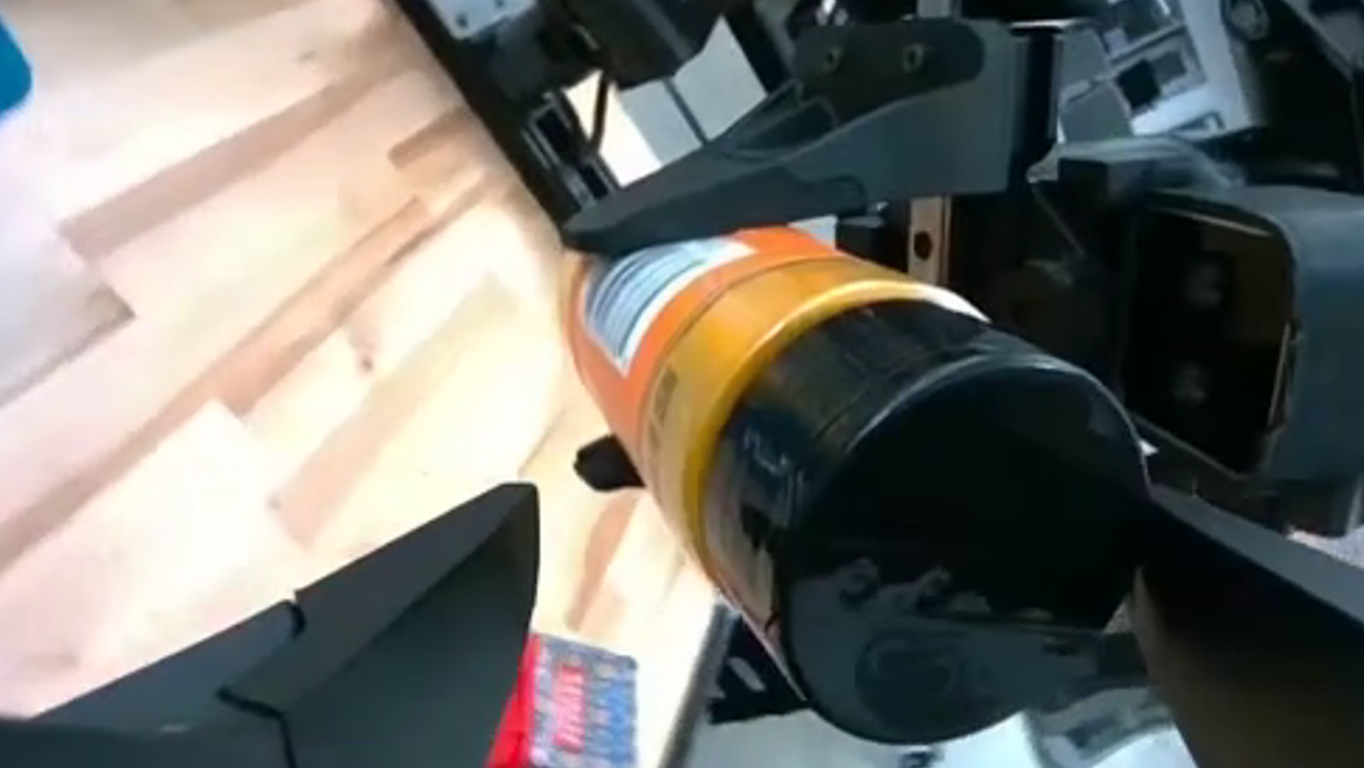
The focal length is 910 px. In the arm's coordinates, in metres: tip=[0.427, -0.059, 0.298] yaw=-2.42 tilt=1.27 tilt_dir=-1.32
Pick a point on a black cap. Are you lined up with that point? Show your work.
Black cap: at (954, 535)
Where the gripper would land if lowered straight down: (834, 519)
Offset right in the image ≈ -0.010 m (measured in the arm's xy plane; from this camera angle, the point appears right of the landing spot)
Offset up in the image ≈ -0.011 m
Image right, in the arm's axes = (cos(yaw), sin(yaw)) = (cos(-2.42), sin(-2.42)) = (-0.751, -0.661)
Image up, in the arm's axes = (-sin(yaw), cos(yaw)) = (0.661, -0.751)
Move = offset right × image right + offset up × image up = -0.010 × (-0.751, -0.661) + (-0.011) × (0.661, -0.751) = (0.000, 0.015) m
New position = tip + move = (0.427, -0.059) + (0.000, 0.015) = (0.427, -0.044) m
Length of the move = √(0.000² + 0.015²) = 0.015 m
Lined up (within 0.02 m)? 0.015 < 0.02, so yes
